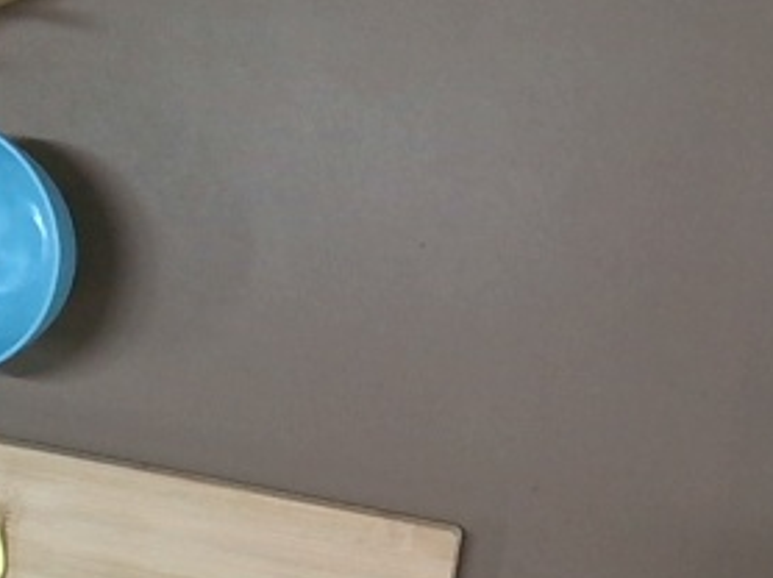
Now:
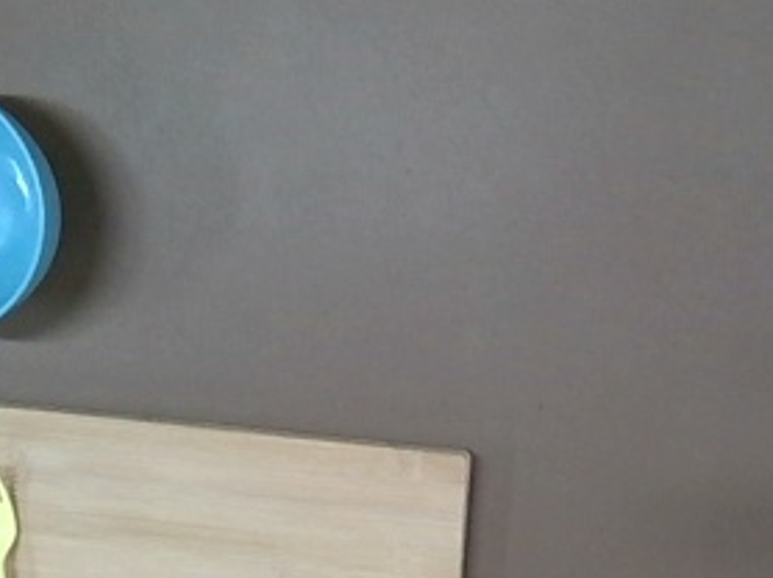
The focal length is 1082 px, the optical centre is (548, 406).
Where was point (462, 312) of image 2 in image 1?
[465, 389]
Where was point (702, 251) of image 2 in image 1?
[708, 348]
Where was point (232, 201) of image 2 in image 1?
[246, 260]
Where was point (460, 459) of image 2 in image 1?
[450, 535]
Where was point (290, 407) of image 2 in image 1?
[286, 467]
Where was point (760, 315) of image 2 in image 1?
[761, 416]
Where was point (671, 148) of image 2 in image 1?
[685, 244]
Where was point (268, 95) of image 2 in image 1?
[290, 160]
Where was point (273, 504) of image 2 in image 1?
[261, 563]
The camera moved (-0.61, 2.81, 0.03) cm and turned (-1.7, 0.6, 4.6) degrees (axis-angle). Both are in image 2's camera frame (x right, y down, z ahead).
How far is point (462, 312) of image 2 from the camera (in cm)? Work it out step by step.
Same point in image 1: (465, 389)
Lens distortion: small
Without the rotation = (465, 389) rotated by (1.7, -0.6, -4.6) degrees = (451, 364)
Shift in y = 364 - 312 = 52 px
Pixels from centre = 364 - 406 = -42 px
Depth = (focal length * move down - pixels from centre * move ahead) / shift = (1082 * 2.81 - (-42) * 0.03) / 52 = (3040.42 - (-1.26)) / 52 = 3041.68 / 52 = 58.5 cm
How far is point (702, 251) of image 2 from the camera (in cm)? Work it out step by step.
Same point in image 1: (708, 348)
Lens distortion: small
Without the rotation = (708, 348) rotated by (1.7, -0.6, -4.6) degrees = (690, 304)
Shift in y = 304 - 251 = 53 px
Pixels from centre = 304 - 406 = -102 px
Depth = (focal length * move down - pixels from centre * move ahead) / shift = (1082 * 2.81 - (-102) * 0.03) / 53 = (3040.42 - (-3.06)) / 53 = 3043.48 / 53 = 57.4 cm
